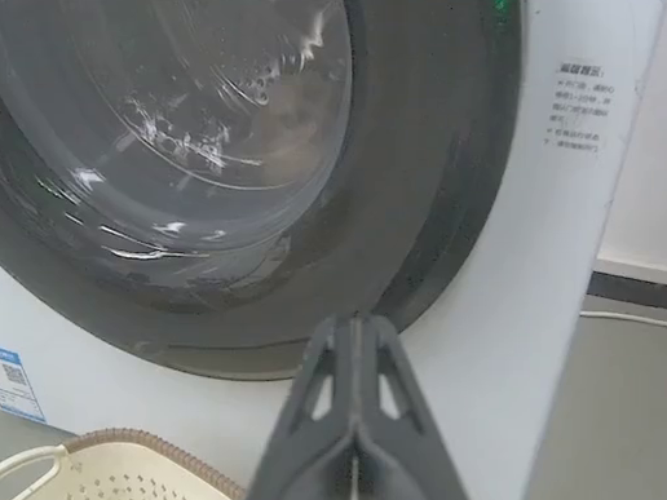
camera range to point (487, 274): 16.5 inches.
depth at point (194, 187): 21.1 inches.
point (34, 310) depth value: 24.5 inches.
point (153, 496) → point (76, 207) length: 11.0 inches.
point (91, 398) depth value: 26.4 inches.
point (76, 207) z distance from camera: 20.5 inches.
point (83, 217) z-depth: 20.4 inches.
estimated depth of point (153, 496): 23.1 inches.
